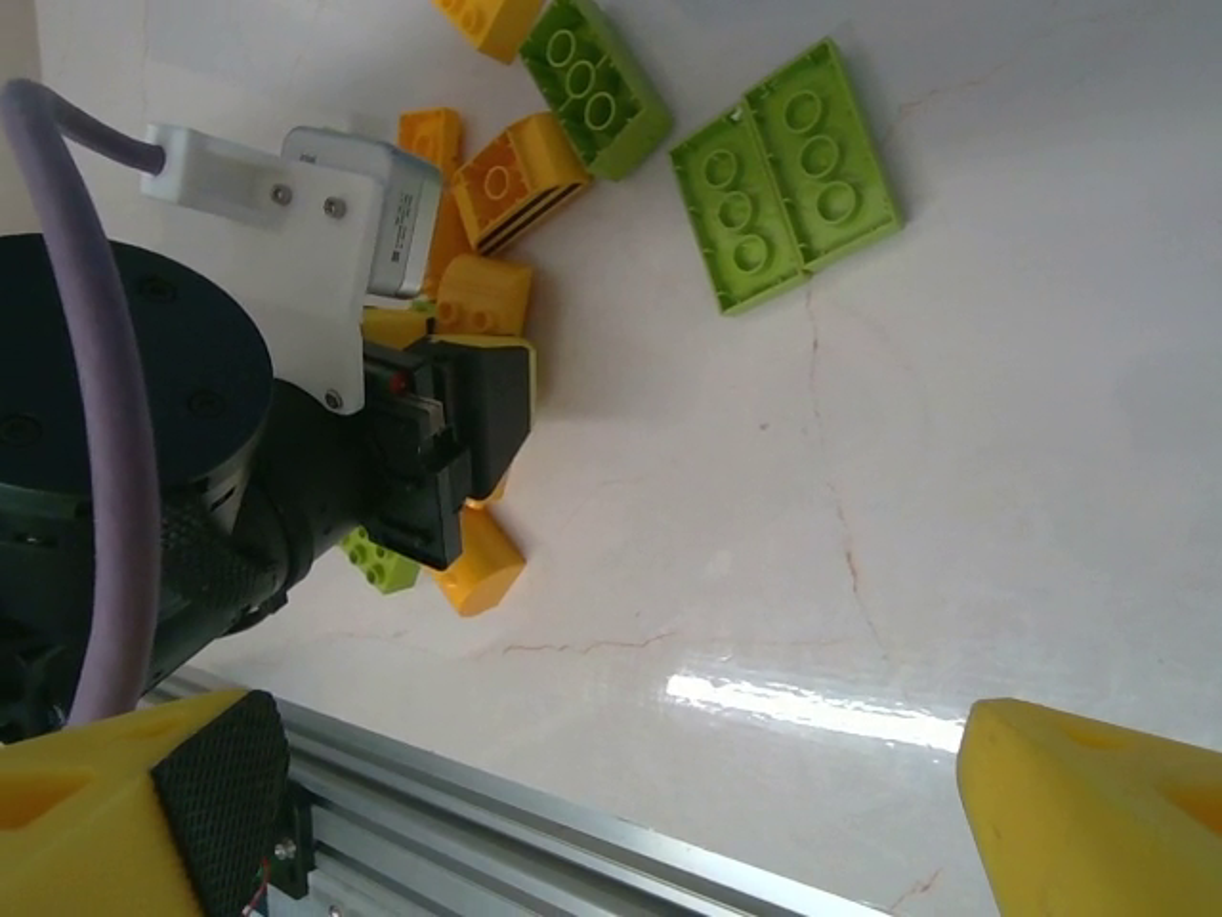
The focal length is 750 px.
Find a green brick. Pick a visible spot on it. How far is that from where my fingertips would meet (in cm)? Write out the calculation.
Where the fingertips would meet: at (618, 727), depth ~ 9.4 cm
Green brick: at (596, 85), depth ~ 27.1 cm
Ahead = object depth - fingertip depth = 27.1 - 9.4 = 17.7 cm
Right of the fingertips ~ -0.5 cm
Down from the fingertips ~ -16.9 cm
Total distance = sqrt(ahead**2 + right**2 + down**2) = sqrt(17.7**2 + (-0.5)**2 + (-16.9)**2) = 24.5 cm
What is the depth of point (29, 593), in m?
0.14
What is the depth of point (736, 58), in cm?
26.0
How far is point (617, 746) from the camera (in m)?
0.32
